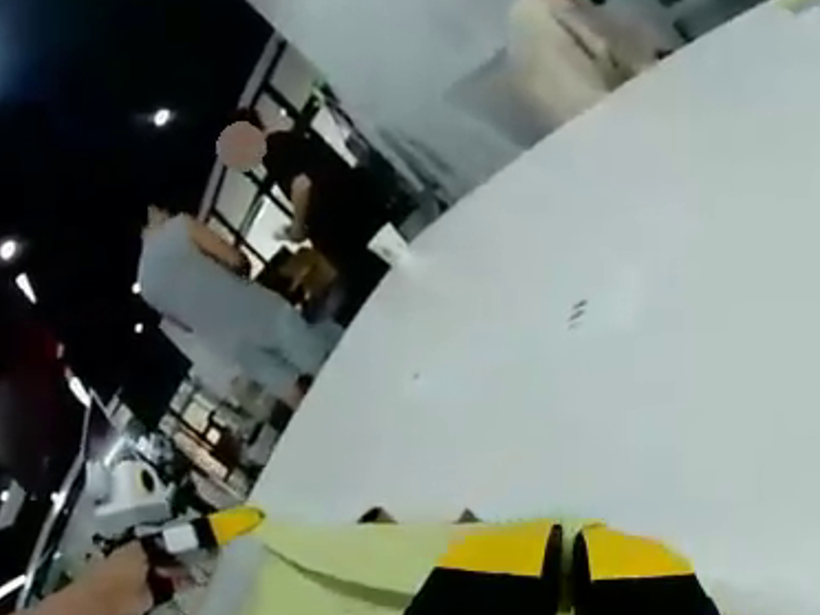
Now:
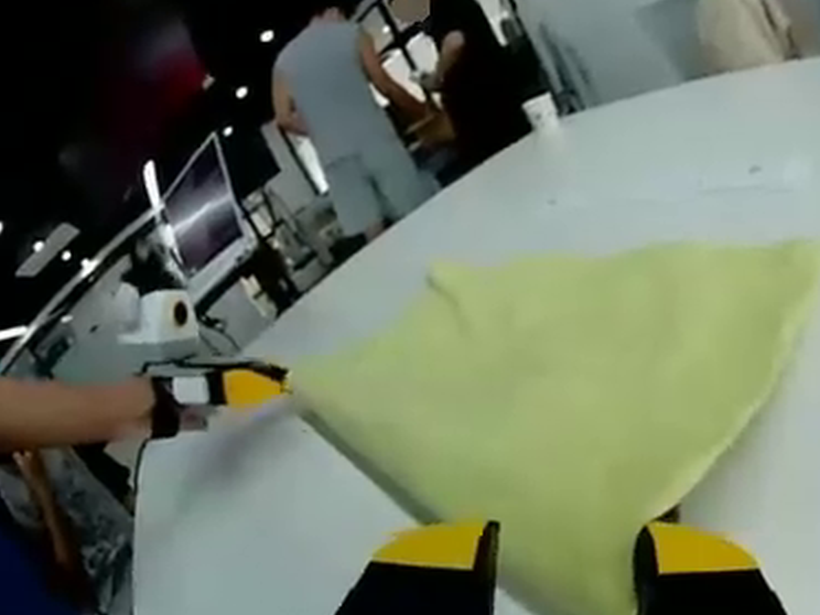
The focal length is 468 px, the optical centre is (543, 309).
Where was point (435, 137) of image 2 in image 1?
[320, 283]
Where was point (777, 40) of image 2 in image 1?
[597, 70]
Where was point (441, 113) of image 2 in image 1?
[317, 258]
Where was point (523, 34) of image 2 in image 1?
[368, 146]
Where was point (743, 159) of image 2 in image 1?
[586, 273]
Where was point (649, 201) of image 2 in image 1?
[495, 374]
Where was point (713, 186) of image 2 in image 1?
[556, 333]
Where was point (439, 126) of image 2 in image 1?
[320, 271]
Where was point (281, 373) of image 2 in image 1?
moved
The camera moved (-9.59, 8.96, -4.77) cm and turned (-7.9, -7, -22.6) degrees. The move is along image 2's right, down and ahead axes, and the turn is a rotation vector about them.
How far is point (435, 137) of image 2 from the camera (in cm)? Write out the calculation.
Match in image 1: (320, 283)
Lens distortion: too large to triangulate
Depth by eye ~ 218.7 cm
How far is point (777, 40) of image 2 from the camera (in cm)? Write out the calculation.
Match in image 1: (597, 70)
Lens distortion: too large to triangulate
Depth by eye ~ 80.2 cm
